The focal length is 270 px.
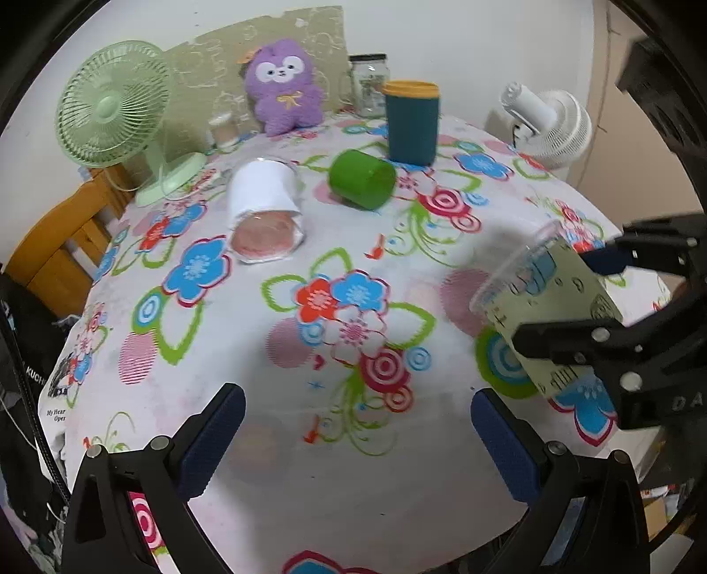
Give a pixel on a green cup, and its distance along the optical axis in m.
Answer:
(362, 179), 0.218 m

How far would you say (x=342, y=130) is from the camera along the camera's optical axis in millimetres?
410

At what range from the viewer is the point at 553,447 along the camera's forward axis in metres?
0.062

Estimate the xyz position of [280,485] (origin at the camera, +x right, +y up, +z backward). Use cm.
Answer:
(-4.3, -10.0, -12.5)

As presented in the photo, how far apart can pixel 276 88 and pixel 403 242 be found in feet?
1.387

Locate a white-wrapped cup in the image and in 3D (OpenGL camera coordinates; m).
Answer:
(265,207), at (-0.066, 0.073, -0.180)

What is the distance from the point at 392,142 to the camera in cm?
28.9

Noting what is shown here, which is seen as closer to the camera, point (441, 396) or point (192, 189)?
point (441, 396)

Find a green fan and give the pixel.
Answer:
(114, 111)

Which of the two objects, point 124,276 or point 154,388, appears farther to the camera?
point 124,276

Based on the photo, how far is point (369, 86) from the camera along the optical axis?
0.386m

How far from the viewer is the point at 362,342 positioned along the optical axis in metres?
0.174

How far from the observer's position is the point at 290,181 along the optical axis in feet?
0.675

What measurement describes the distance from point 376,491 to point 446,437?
0.048m

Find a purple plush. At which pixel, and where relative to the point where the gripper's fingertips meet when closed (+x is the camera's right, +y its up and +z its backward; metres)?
(284, 88), offset (-0.132, 0.440, -0.237)

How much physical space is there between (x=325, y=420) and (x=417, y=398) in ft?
0.179

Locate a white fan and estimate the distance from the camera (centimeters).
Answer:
(552, 124), 46.8 centimeters

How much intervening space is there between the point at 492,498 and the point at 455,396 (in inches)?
2.64

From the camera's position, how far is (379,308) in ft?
0.614

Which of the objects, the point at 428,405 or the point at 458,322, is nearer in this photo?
the point at 428,405

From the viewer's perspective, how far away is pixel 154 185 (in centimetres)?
36.5

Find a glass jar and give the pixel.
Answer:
(369, 84)

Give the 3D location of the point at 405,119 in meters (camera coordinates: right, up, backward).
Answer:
(0.056, 0.214, -0.252)
